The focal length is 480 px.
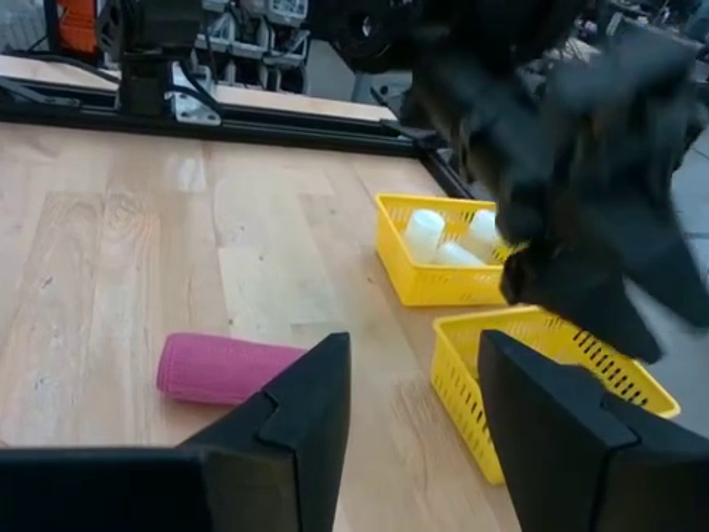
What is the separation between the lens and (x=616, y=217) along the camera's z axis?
19.5 cm

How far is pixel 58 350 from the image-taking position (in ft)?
1.044

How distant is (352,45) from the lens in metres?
0.287

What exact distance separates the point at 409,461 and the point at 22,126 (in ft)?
1.688

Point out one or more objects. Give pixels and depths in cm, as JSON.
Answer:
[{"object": "white bottles", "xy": [427, 237], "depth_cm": 44.0}]

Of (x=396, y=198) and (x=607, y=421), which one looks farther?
(x=396, y=198)

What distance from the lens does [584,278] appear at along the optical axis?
0.684 feet

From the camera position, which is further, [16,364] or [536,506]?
[16,364]

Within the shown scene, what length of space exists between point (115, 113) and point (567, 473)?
1.970 feet

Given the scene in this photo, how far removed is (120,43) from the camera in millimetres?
492

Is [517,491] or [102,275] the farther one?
[102,275]

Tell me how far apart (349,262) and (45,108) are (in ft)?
1.202

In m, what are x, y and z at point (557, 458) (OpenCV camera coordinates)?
(0.030, 0.029, 0.070)

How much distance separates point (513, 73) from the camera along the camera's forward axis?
0.253m

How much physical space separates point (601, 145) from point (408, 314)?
271 millimetres

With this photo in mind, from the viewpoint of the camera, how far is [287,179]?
0.566m

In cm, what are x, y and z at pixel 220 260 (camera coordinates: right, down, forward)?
(-11.8, -0.5, 42.8)

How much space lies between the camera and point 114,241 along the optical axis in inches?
16.23
